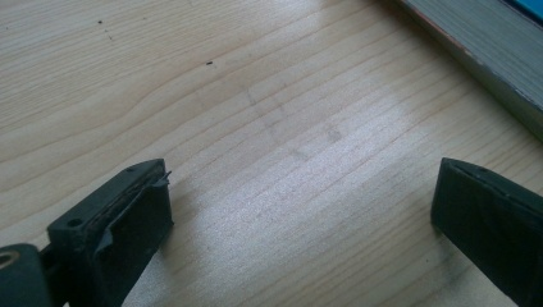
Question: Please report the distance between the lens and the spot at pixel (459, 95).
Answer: around 119 millimetres

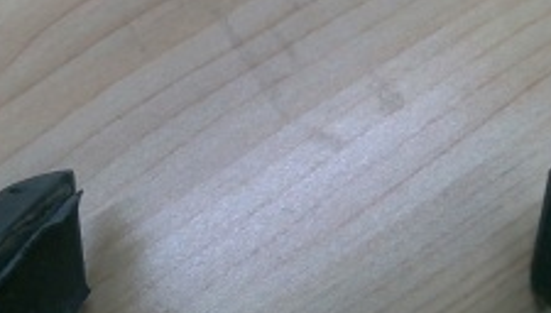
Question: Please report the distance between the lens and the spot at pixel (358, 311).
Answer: around 102 millimetres

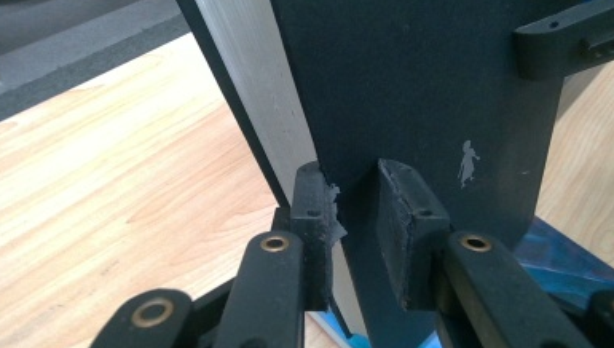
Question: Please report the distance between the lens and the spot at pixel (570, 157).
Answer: around 327 millimetres

